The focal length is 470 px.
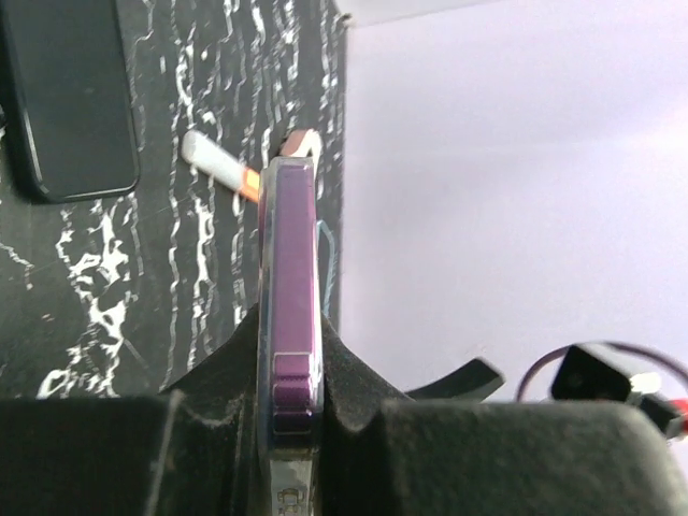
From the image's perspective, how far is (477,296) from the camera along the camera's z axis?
0.717 meters

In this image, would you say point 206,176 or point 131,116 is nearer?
point 131,116

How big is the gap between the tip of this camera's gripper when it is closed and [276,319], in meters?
0.067

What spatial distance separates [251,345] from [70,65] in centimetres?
19.6

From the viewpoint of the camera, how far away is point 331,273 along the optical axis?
66.3 cm

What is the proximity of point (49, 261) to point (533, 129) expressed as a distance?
0.684 meters

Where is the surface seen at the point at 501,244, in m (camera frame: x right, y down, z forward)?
(0.231, -0.020, 0.715)

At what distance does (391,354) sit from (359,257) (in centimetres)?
16.3

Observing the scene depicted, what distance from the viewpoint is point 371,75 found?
2.607 ft

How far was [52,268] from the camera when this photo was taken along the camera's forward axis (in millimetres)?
218

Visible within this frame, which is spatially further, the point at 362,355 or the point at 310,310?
the point at 362,355

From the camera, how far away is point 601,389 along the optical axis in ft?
0.914

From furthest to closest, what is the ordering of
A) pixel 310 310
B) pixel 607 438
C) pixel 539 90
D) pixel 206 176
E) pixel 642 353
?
pixel 539 90
pixel 642 353
pixel 206 176
pixel 310 310
pixel 607 438

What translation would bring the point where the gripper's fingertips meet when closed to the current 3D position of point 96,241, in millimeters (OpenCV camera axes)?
(-120, -28, 98)

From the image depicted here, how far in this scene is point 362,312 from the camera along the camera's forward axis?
0.761 meters

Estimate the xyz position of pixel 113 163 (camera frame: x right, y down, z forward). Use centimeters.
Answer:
(-12.8, -5.2, 24.5)

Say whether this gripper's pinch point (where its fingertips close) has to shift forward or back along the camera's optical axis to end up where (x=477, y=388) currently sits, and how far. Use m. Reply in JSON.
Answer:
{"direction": "forward", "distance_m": 0.140}

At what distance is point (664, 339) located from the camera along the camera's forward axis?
0.650m

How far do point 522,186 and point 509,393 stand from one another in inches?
11.95

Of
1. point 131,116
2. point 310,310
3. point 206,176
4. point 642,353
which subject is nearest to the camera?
point 310,310

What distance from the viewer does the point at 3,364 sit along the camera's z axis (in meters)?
0.192

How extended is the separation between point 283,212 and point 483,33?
0.769 meters

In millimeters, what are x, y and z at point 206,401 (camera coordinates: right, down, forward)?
(-23, 24, 75)

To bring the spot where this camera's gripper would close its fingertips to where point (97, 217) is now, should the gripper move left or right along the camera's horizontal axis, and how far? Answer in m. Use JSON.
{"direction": "left", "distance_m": 0.121}

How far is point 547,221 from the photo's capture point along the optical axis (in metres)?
0.701

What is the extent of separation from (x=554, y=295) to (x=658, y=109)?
287mm
